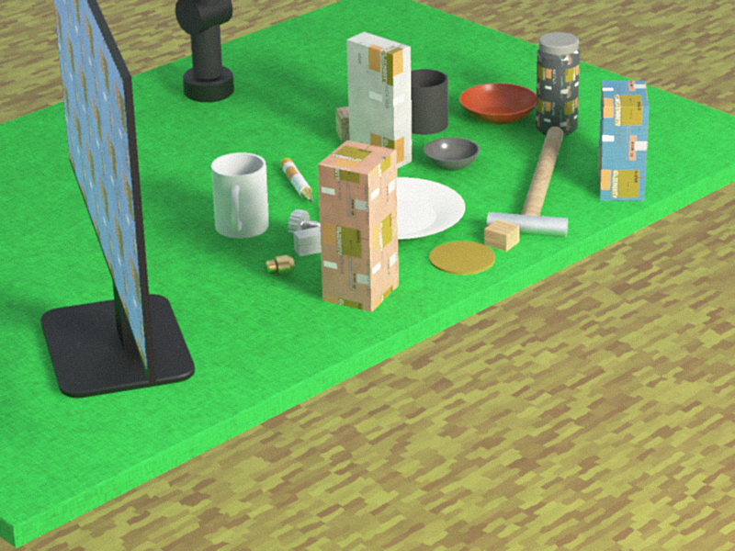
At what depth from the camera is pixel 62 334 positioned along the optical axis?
105.42 inches

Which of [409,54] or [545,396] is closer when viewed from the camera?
[409,54]

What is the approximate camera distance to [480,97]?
3291 mm

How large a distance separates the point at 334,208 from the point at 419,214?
0.307 m

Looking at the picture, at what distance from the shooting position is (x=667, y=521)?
387.7cm

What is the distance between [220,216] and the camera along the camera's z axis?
9.575ft

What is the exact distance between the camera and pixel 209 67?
3.320 m

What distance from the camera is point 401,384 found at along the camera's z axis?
14.167 ft

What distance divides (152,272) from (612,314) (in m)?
1.904

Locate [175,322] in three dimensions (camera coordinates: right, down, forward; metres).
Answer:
(-0.249, 0.061, 2.699)

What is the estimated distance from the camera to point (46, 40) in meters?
5.998

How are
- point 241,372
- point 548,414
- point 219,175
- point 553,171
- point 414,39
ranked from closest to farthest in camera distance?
point 241,372
point 219,175
point 553,171
point 414,39
point 548,414

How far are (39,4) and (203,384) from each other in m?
3.869

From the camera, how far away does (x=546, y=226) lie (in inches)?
113.92

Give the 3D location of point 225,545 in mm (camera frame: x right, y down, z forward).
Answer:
(-261, 497, 3837)

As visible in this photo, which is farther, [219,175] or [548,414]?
[548,414]

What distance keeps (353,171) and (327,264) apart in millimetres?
149
